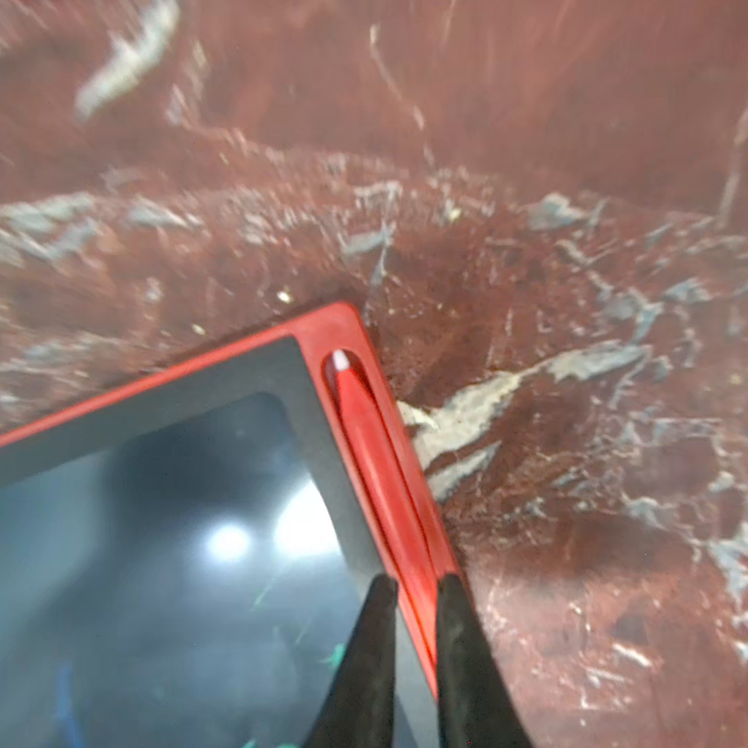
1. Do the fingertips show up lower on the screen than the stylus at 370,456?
Yep.
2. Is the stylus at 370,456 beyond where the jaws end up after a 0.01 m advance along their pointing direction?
Yep.
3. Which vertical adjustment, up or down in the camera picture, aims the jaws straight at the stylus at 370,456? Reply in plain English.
Aiming the end effector at the stylus at 370,456 requires, in the camera image, a move up.
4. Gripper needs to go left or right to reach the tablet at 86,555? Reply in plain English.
To reach the tablet at 86,555, the hand has to go left.
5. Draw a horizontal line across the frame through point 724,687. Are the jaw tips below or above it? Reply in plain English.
The jaw tips appear above point 724,687 in the frame.
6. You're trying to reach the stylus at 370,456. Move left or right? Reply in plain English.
To line up with the stylus at 370,456, the gripper must shift left.
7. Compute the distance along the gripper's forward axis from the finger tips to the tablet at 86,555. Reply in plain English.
Only counting the approach direction, the tablet at 86,555 is forward of the fingertip plane by 0.022 m.
